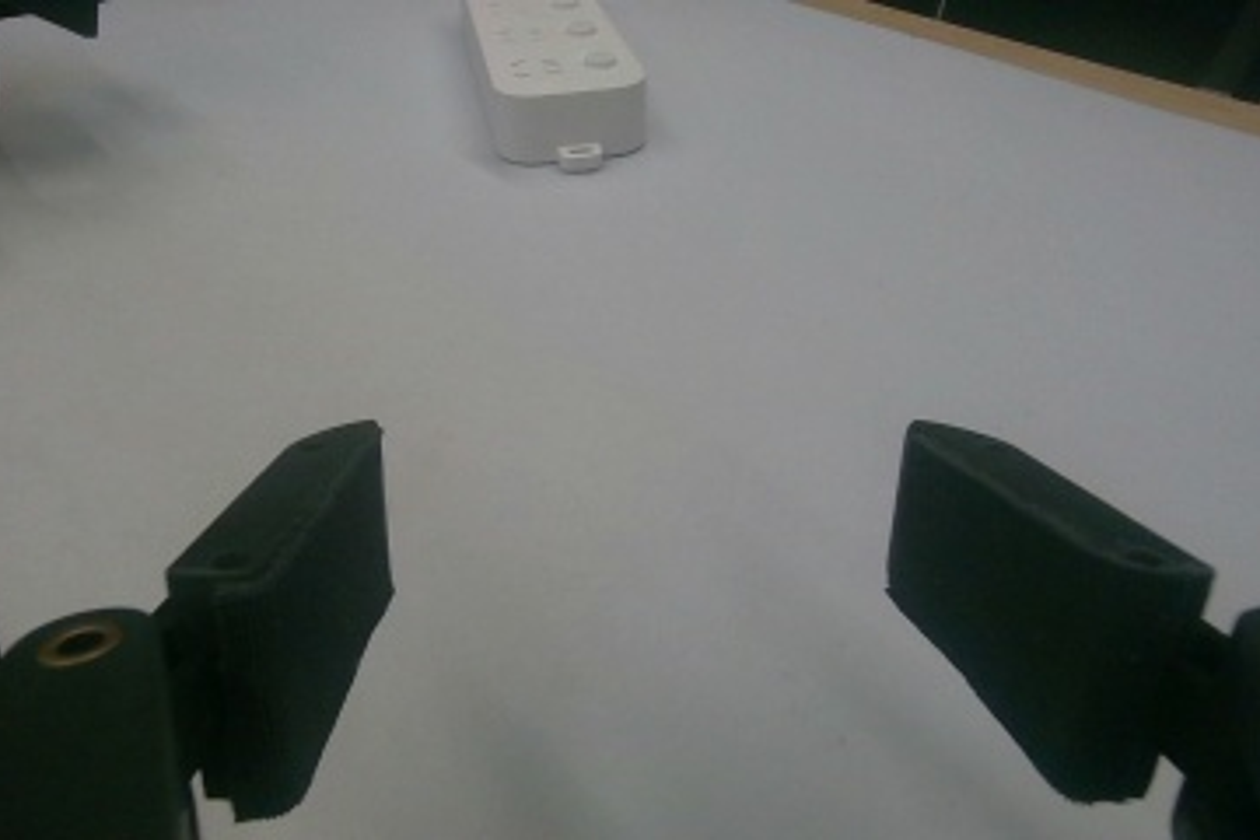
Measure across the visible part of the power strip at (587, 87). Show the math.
True span ≈ 7.1 cm
Endpoints: (481, 87), (645, 87)
Apparent span = 645 − 481 = 164 px
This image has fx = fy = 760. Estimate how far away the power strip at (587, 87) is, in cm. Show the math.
Depth = focal length × true span / apparent span = 760 × 7.1 / 164 = 32.9 cm
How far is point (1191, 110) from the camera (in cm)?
38.5
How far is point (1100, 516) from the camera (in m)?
0.075
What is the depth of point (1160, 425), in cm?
21.7
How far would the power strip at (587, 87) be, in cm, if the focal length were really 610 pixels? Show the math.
Depth = focal length × true span / apparent span = 610 × 7.1 / 164 = 26.4 cm
